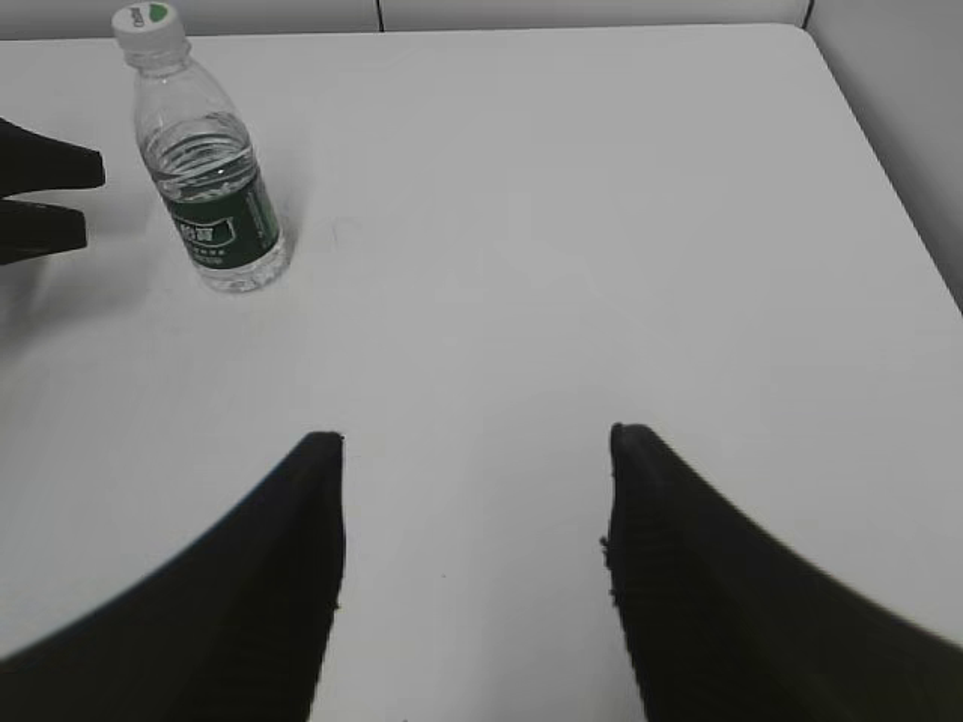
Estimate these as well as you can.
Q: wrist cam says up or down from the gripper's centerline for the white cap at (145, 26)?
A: Up.
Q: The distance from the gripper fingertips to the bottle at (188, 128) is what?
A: 12 in.
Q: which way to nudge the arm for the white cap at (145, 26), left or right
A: Left.
